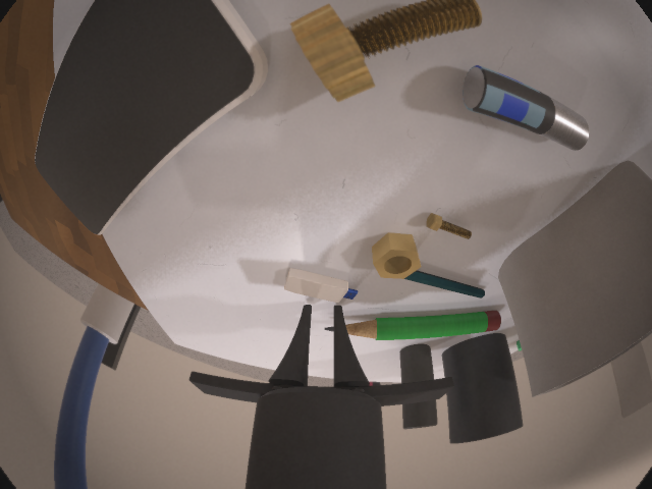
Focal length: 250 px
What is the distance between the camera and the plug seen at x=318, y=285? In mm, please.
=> Approximately 125 millimeters.
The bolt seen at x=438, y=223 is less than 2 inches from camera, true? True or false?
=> False.
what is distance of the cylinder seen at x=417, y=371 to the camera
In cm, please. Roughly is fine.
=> Approximately 18 centimeters.
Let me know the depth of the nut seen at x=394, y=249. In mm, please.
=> Approximately 96 millimeters.
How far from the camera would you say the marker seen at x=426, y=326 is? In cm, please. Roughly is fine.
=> Approximately 15 centimeters.
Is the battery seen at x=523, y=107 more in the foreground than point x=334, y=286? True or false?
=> True.
